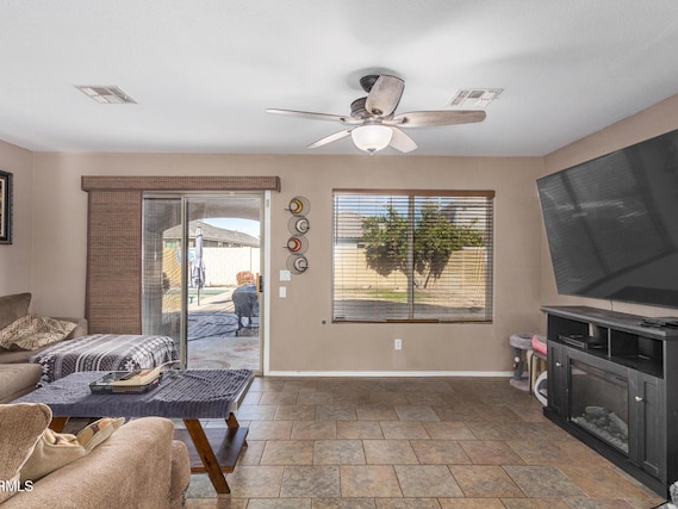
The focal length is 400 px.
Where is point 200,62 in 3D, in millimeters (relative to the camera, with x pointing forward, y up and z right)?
(2450, 1181, -852)

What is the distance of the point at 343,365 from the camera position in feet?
15.1

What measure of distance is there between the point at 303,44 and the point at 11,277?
411 cm

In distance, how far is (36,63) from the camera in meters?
2.46

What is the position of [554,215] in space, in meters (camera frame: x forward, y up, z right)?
(3.51, 0.34, 1.86)

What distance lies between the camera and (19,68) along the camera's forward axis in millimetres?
2514

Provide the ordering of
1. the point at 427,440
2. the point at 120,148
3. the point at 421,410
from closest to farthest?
the point at 427,440 → the point at 421,410 → the point at 120,148

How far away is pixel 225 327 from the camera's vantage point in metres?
4.82

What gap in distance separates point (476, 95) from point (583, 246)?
149 cm

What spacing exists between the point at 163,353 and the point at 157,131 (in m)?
2.15

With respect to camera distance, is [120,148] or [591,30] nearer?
[591,30]

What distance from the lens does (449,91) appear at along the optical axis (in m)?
2.90

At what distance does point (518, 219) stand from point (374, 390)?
2553mm

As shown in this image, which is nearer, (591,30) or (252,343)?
(591,30)

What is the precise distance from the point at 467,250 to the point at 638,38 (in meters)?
2.75

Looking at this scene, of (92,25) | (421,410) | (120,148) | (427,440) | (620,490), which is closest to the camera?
(92,25)

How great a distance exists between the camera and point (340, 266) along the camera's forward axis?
465 centimetres

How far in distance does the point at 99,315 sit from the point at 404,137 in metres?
3.86

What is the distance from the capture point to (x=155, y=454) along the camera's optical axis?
1548 millimetres

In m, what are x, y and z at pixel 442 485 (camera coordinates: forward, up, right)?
(2.43, -1.39, 0.62)

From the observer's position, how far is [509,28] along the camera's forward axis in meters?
2.09

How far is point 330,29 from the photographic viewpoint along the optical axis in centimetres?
210

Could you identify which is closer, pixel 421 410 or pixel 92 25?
pixel 92 25
